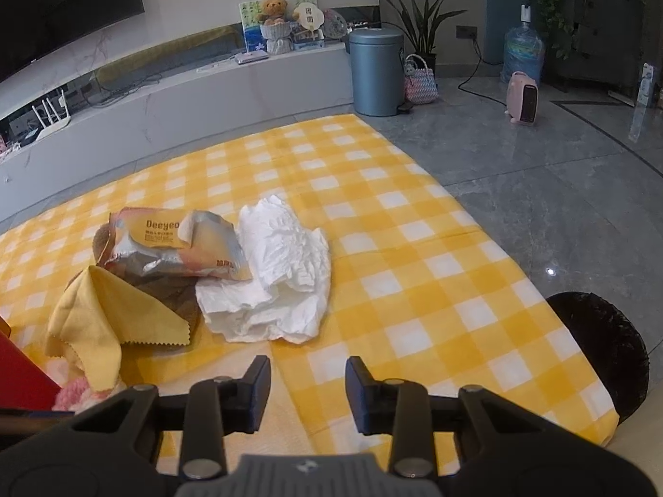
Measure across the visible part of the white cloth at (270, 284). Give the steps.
Physical size ≈ 11.0 cm
Opposite edges: (237, 341), (304, 228)
Size in the image = √((304 - 237)² + (341 - 228)²) = 131 px
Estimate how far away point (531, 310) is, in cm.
25.3
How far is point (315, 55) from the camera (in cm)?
139.2
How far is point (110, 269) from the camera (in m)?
0.249
